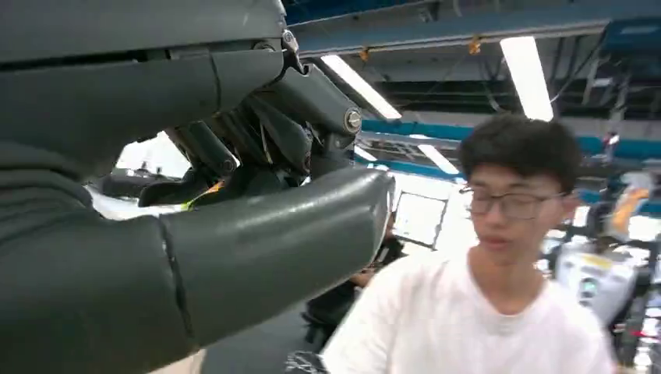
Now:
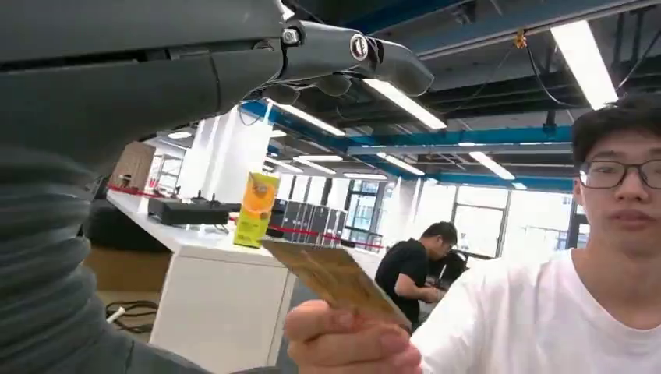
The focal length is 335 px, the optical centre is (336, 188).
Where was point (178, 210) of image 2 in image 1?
[119, 182]
